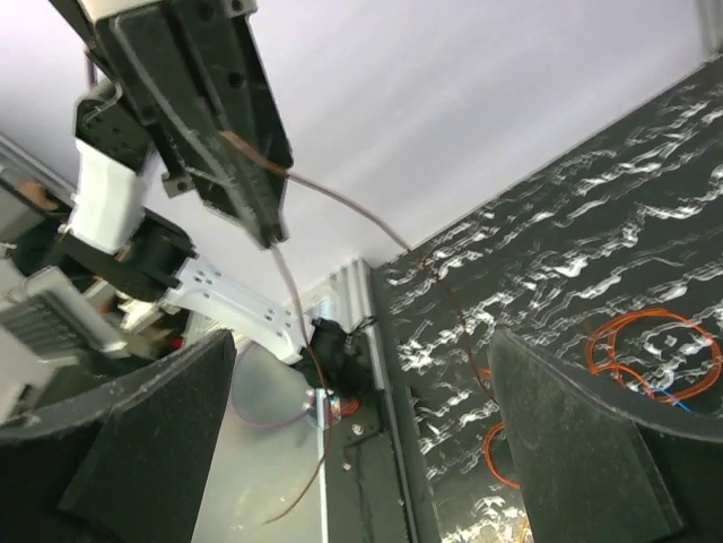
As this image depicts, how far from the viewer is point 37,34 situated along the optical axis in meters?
0.641

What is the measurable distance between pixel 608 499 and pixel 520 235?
679mm

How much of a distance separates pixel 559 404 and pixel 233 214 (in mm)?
187

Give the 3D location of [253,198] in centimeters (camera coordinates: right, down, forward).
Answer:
(-5.2, -3.6, 20.4)

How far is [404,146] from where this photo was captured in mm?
802

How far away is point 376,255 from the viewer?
0.953 meters

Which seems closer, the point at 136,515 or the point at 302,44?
the point at 136,515

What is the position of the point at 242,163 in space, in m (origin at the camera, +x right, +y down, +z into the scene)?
(-0.058, -0.053, 0.206)

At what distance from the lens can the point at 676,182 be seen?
0.599 m

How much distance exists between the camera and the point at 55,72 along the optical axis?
0.675m

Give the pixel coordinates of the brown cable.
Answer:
(340,198)

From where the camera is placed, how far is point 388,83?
0.728 meters

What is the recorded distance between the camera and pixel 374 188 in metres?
0.852

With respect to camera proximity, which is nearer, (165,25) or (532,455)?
(532,455)

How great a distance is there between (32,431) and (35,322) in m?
0.947

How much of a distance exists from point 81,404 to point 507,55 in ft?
2.611

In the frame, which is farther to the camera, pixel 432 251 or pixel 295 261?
pixel 295 261

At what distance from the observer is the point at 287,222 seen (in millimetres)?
885
